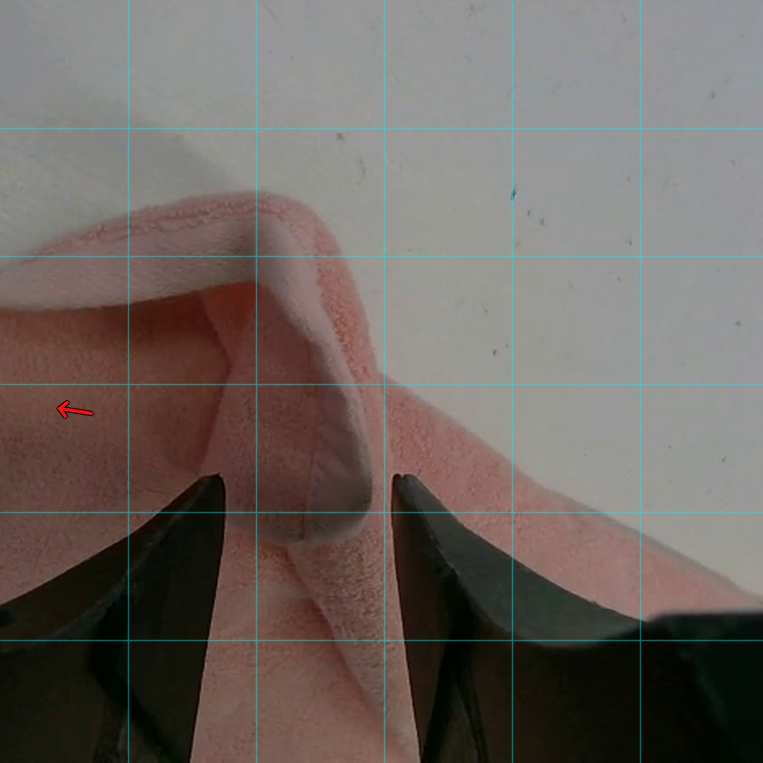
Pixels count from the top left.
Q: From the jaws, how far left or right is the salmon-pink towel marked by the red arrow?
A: left 2.7 inches
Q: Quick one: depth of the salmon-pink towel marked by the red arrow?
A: 6.7 inches
